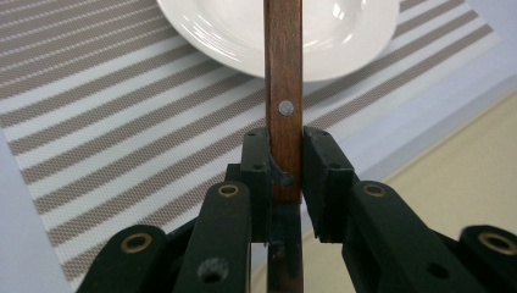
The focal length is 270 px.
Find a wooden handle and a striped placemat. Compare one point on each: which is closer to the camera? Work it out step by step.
Wooden handle: pixel (288, 150), depth ≈ 9.8 cm
Striped placemat: pixel (128, 114), depth ≈ 19.8 cm
Compare the depths: 9.8 < 19.8
Closer to the camera: wooden handle
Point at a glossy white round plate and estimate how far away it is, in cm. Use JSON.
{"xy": [349, 26], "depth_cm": 23.4}
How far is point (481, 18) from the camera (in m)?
0.30
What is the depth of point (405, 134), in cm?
23.2
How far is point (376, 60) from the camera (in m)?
0.26
